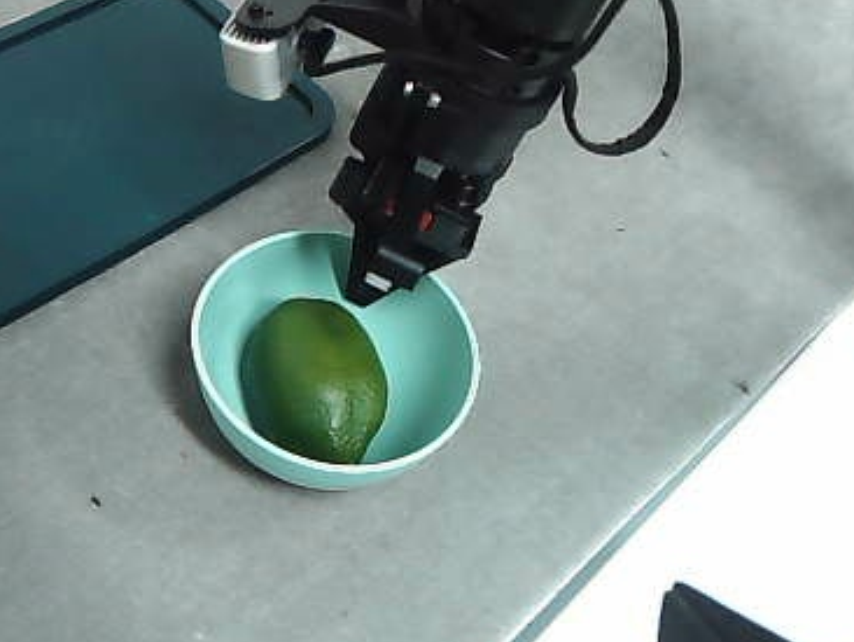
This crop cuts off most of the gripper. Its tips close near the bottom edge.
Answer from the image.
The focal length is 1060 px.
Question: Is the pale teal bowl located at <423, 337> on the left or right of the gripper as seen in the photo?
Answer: Pretty sure it's right.

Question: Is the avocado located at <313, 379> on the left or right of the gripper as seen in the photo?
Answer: Pretty sure it's right.

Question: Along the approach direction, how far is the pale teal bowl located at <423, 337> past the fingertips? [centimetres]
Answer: Still 34.7 centimetres.

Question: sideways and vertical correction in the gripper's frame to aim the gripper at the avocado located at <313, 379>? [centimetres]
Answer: In the gripper's own frame, pointing the fingers straight at the avocado located at <313, 379> calls for a shift of 1.7 centimetres to the right and 9.0 centimetres down.

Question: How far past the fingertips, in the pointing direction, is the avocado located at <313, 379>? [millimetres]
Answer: 307 millimetres from the fingertips.

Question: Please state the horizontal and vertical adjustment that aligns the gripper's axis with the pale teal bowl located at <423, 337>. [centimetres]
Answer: Shift 6.7 centimetres to the right and 8.6 centimetres down.

